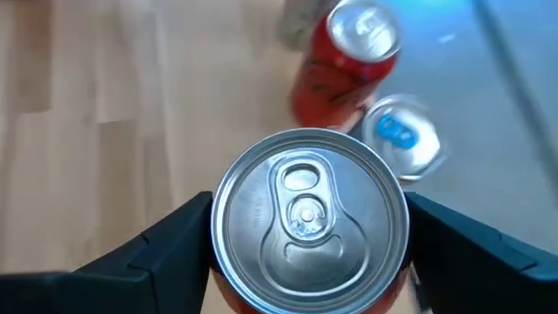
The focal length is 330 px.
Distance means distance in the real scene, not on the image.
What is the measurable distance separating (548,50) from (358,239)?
525mm

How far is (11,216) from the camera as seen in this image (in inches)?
12.11

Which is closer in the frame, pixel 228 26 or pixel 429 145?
pixel 429 145

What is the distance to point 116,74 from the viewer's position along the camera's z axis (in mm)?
367

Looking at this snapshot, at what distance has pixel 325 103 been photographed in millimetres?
269

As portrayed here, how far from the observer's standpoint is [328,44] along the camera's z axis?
0.225 m

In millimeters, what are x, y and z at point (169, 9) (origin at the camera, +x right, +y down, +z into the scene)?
(-119, -159, 351)

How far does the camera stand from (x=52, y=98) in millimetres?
347

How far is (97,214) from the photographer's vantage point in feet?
1.050

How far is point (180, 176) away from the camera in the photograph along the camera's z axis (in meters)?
0.301

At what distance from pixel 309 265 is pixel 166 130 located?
259mm

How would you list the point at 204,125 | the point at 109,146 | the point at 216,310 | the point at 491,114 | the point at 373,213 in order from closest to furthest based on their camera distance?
the point at 373,213
the point at 216,310
the point at 204,125
the point at 109,146
the point at 491,114

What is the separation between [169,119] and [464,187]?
1.036 feet

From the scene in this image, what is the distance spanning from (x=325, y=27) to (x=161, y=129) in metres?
0.214

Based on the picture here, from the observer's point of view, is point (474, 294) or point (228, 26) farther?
point (228, 26)

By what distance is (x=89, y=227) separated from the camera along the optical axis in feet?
1.034

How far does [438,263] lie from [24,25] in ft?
1.534

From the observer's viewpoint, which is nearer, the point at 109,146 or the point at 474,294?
the point at 474,294

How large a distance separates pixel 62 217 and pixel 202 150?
0.489ft

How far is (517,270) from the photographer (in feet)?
0.193

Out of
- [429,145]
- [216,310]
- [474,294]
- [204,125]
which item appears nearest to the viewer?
[474,294]

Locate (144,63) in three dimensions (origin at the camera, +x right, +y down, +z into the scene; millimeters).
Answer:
(-155, -108, 376)

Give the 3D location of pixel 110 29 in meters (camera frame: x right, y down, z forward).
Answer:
(-0.198, -0.150, 0.382)
